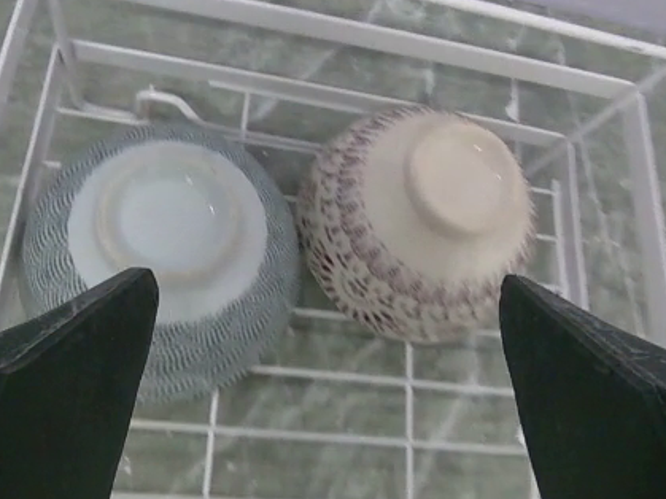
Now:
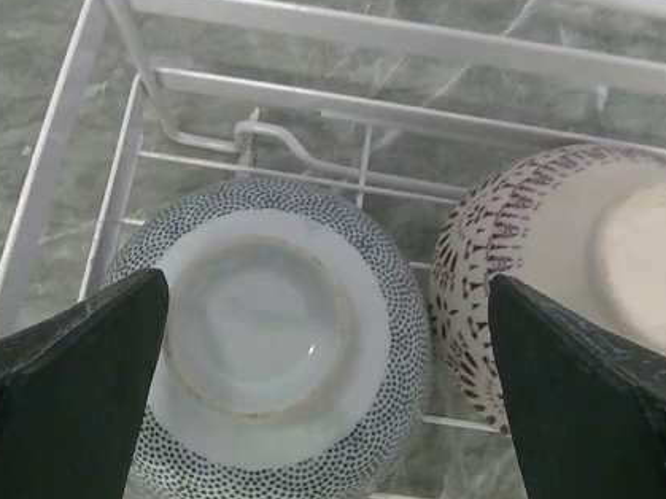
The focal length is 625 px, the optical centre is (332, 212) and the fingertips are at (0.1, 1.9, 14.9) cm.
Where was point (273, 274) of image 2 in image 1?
[179, 181]
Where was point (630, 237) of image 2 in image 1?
[431, 158]
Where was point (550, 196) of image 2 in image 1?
[382, 136]
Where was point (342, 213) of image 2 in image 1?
[230, 148]
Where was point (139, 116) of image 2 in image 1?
[57, 81]
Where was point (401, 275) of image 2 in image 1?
[276, 195]
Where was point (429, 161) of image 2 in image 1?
[297, 128]
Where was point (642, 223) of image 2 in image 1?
[439, 148]
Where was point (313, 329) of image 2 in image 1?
[210, 219]
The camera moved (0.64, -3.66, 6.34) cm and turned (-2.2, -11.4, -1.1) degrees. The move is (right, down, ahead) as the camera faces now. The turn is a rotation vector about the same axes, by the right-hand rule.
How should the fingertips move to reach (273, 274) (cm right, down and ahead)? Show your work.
Same point in image 1: (179, 181)
Lens distortion: small
With the camera's turn undone = (179, 181) rotated by (2.2, 11.4, 1.1) degrees = (307, 156)
Parallax in y = 156 − 274 = -118 px
Pixels from centre = 156 − 212 = -56 px
Depth = (focal length × move down − pixels from centre × move ahead) / parallax = (625 × (-3.66) − (-56) × 6.34) / (-118) = (-2287.5 − (-355.04)) / (-118) = -1932.46 / (-118) = 16.4 cm
Right of the camera = (x − centre x) × depth / focal length = (273 − 332) × 16.4 / 625 = -1.5 cm
Down from the camera = (y − centre y) × depth / focal length = (274 − 212) × 16.4 / 625 = 1.6 cm
Offset = (right, down, depth) − fingertips = (-1.5, 1.6, 16.4) − (0.1, 1.9, 14.9) = (-1.6, -0.3, 1.5) cm
Is that point where the fingertips would close? maybe
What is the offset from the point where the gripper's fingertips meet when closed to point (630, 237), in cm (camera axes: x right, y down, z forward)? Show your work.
Same point in image 1: (431, 158)
Lens distortion: small
With the camera's turn undone = (431, 158) rotated by (2.2, 11.4, 1.1) degrees = (567, 133)
Parallax in y = 133 − 237 = -104 px
Pixels from centre = 133 − 212 = -79 px
Depth = (focal length × move down − pixels from centre × move ahead) / parallax = (625 × (-3.66) − (-79) × 6.34) / (-104) = (-2287.5 − (-500.86)) / (-104) = -1786.64 / (-104) = 17.2 cm
Right of the camera = (x − centre x) × depth / focal length = (630 − 332) × 17.2 / 625 = 8.2 cm
Down from the camera = (y − centre y) × depth / focal length = (237 − 212) × 17.2 / 625 = 0.7 cm
Offset = (right, down, depth) − fingertips = (8.2, 0.7, 17.2) − (0.1, 1.9, 14.9) = (8.1, -1.2, 2.3) cm
Is that point where the fingertips would close? no
